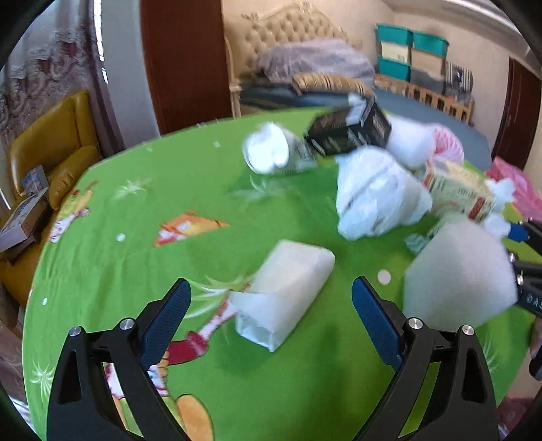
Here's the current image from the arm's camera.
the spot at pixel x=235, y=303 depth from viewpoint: 10.2 cm
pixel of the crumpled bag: x=376, y=196
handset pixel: not in frame
